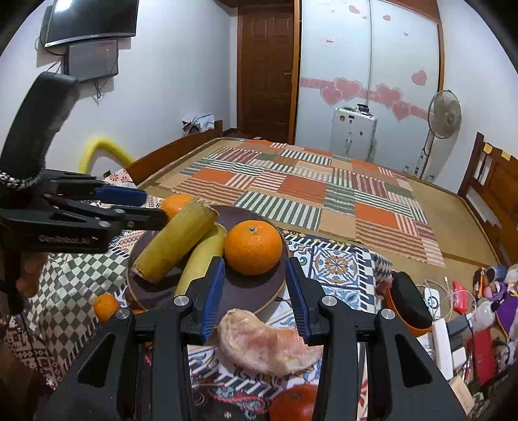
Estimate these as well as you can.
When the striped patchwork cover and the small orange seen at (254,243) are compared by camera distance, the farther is the striped patchwork cover.
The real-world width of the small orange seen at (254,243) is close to 61 mm.
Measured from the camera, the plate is 196 mm away.
